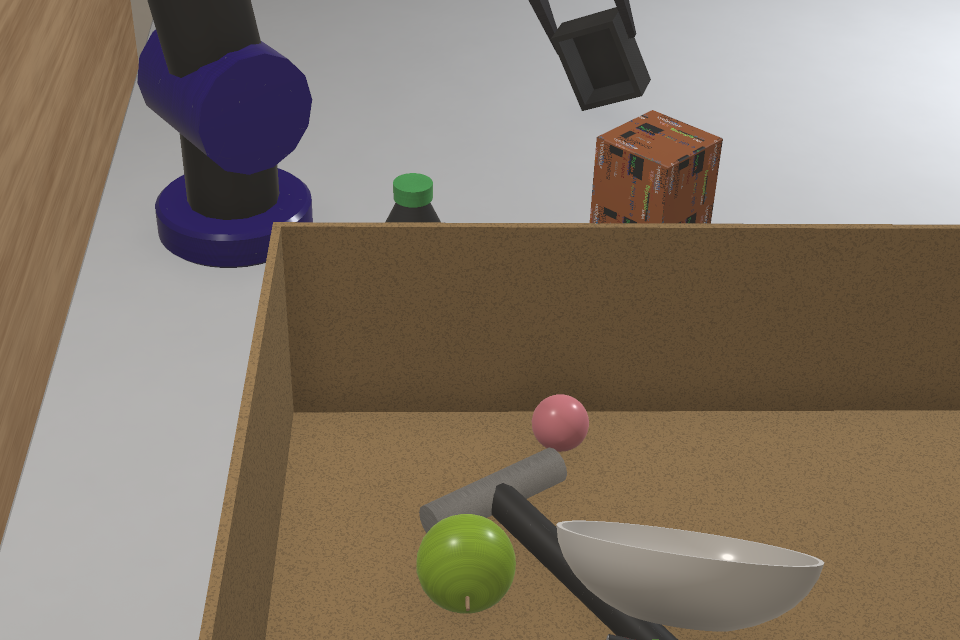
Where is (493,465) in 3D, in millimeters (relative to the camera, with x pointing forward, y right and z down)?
(986, 10, 108)

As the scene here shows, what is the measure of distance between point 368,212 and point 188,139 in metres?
0.21

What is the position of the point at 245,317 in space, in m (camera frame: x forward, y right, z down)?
(1.141, -0.201, -0.002)

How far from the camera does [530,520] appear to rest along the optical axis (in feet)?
2.96

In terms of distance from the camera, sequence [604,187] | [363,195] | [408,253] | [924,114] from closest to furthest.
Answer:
[408,253] < [604,187] < [363,195] < [924,114]

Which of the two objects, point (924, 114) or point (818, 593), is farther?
point (924, 114)

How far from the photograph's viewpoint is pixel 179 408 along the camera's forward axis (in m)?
1.04

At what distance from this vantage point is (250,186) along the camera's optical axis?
1.20 m

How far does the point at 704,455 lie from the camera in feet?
3.29

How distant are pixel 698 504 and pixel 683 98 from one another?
27.26 inches

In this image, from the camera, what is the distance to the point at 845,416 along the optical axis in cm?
104.5

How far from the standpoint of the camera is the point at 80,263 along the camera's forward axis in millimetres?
1379

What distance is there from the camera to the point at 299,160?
1.38 meters

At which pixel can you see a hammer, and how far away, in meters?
(534, 529), 0.897 meters

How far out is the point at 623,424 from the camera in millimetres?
1030

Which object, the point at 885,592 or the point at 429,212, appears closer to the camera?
the point at 885,592

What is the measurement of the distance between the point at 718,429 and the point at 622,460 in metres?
0.09

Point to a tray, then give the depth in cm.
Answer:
[601, 59], 146.6 cm

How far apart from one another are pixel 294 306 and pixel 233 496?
0.947ft
